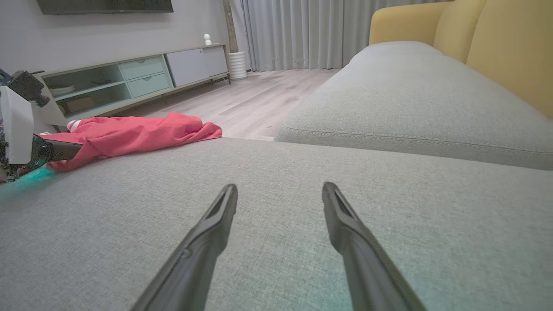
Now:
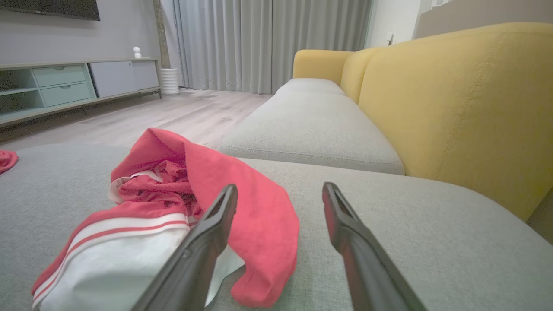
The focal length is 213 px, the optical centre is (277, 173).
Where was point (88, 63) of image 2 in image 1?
[164, 54]
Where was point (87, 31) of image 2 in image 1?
[163, 24]
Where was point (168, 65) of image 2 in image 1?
[236, 48]
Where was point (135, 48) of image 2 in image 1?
[206, 35]
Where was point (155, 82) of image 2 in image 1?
[224, 67]
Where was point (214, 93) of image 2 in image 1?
[280, 74]
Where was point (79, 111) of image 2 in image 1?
[161, 101]
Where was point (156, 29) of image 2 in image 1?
[224, 13]
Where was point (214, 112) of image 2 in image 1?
[279, 93]
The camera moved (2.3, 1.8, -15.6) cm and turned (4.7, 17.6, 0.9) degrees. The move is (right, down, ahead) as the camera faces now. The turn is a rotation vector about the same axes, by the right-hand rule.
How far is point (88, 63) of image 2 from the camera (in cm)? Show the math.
In image 1: (164, 54)
Lens distortion: too large to triangulate
Depth ≈ 187.8 cm
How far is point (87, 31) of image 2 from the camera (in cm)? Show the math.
In image 1: (163, 24)
Lens distortion: too large to triangulate
Depth ≈ 209.2 cm
